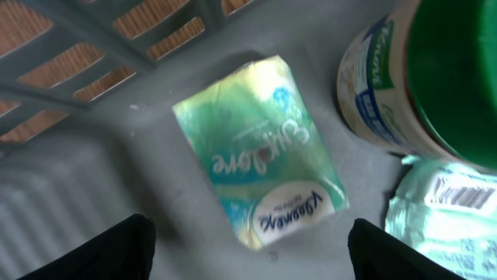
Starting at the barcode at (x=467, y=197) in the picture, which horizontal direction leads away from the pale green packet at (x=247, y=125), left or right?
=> Right
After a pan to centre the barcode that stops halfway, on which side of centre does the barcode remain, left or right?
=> Right
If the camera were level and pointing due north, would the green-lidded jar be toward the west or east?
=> East
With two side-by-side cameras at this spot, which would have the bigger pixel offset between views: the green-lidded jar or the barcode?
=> The green-lidded jar
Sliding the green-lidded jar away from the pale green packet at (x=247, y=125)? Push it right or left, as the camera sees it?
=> Right
